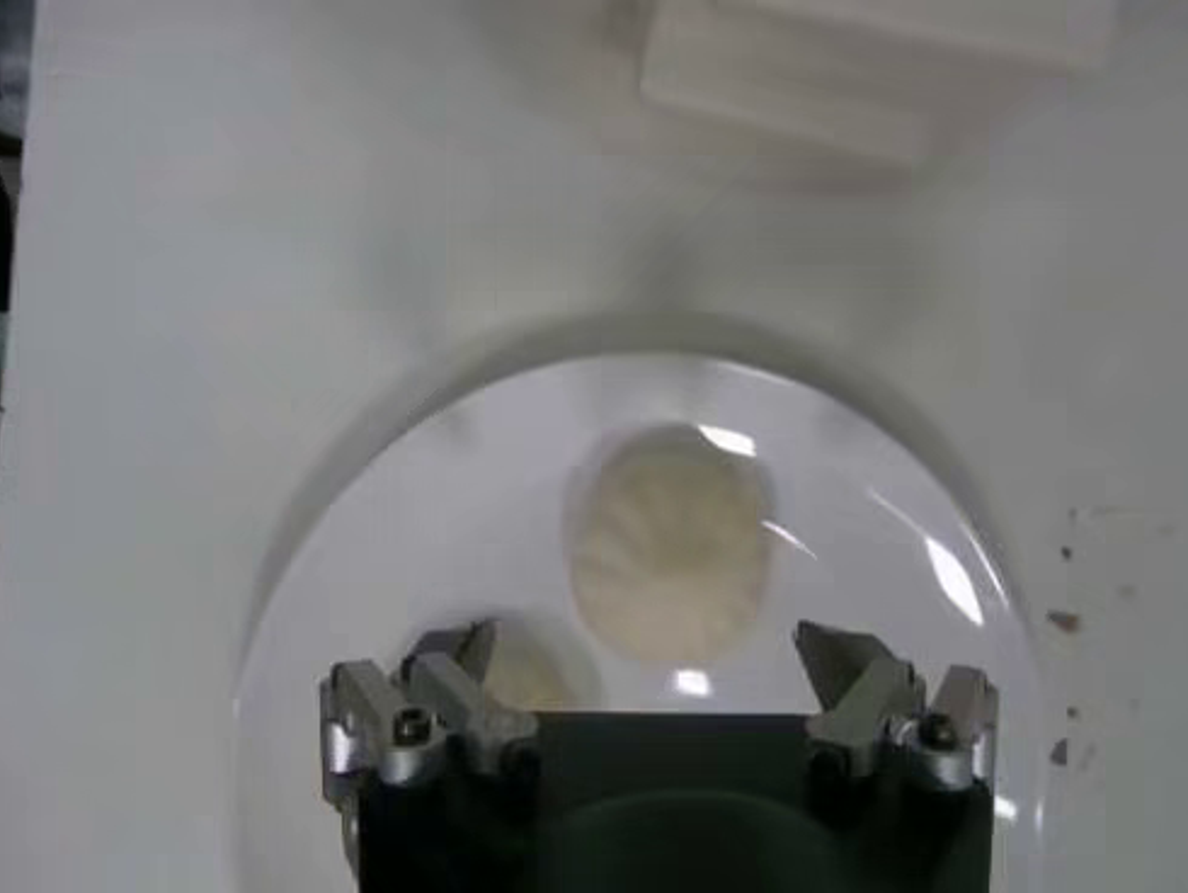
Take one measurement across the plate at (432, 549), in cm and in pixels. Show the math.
Actual span ~ 30.4 cm
Opposite edges: (260, 624), (1023, 621)
Span in pixels = sqrt((1023 - 260)**2 + (624 - 621)**2) = 763 px
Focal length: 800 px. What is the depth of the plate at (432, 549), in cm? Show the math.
Distance = focal length * actual span / span in pixels = 800 * 30.4 / 763 = 31.9 cm
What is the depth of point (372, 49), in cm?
32.8
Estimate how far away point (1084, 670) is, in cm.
34.1
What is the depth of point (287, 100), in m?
0.325
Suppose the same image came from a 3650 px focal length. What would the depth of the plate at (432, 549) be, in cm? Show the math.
Distance = focal length * actual span / span in pixels = 3650 * 30.4 / 763 = 145.4 cm
